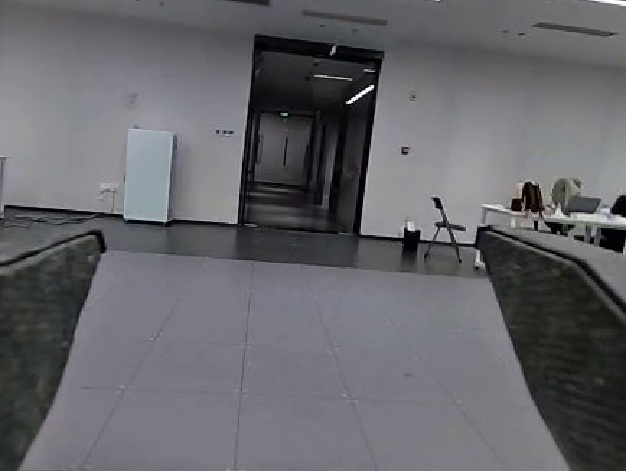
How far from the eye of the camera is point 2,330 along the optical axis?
0.225ft

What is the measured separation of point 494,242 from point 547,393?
0.029 meters

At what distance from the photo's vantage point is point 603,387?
0.061 m

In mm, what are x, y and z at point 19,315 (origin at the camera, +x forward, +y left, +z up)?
(72, 48, -13)

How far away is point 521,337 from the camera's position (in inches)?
3.21

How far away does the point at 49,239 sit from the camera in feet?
0.263

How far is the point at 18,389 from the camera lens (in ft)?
0.239

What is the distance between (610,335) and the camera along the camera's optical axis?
6.0cm

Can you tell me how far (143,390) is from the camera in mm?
1976

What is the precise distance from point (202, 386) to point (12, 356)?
7.032 feet

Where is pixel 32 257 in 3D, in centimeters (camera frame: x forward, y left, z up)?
(7.5, 4.8, -0.4)

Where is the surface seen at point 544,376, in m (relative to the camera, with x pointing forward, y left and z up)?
(0.075, -0.039, -0.024)

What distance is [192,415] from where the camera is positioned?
71.93 inches

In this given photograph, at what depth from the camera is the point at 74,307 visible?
8.8 cm

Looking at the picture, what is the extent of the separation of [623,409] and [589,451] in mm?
11

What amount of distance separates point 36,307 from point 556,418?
89 mm
